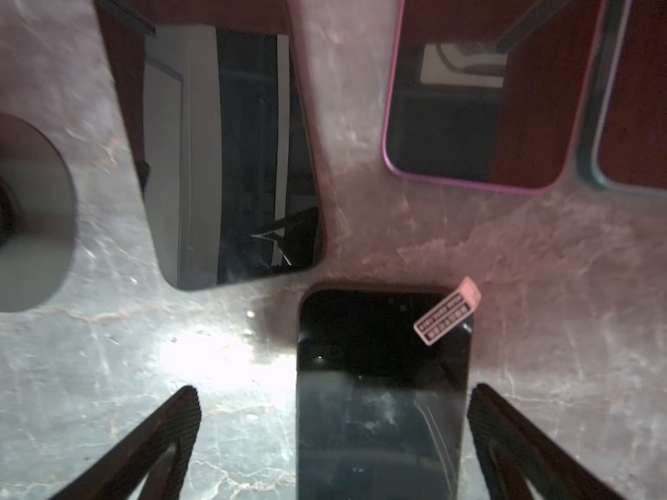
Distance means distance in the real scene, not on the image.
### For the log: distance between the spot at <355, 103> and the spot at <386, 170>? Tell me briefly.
Estimated: 28 millimeters.

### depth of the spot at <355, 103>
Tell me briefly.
Roughly 113 millimeters.

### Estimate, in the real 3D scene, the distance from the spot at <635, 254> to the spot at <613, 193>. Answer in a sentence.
That's roughly 27 millimeters.

